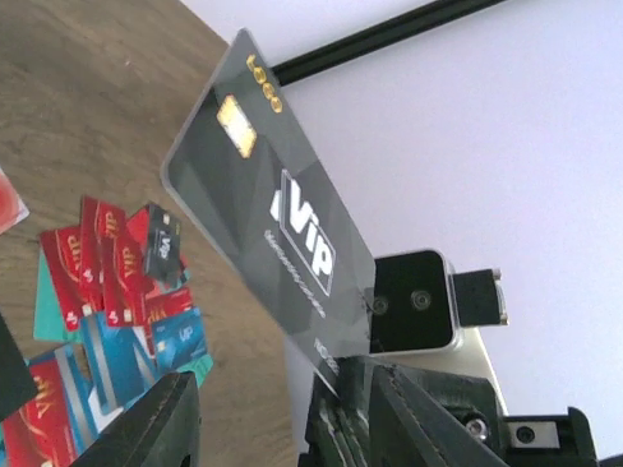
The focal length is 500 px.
(1) If a pointer landed on the black credit card at 244,172 when it was meant for the teal card at 49,323, which direction would correct it, left or right?
(1) left
(2) right
Solution: 1
(2) If arms enter from the left and right edges of the photo and the nearer arm always does the grasp, should the left arm take the teal card at 49,323?
(1) no
(2) yes
Solution: 2
(3) If you slide a card upward over the picture from the bottom, which of the black credit card at 244,172 or the teal card at 49,323 disappears sooner?
(1) the black credit card
(2) the teal card
Solution: 2
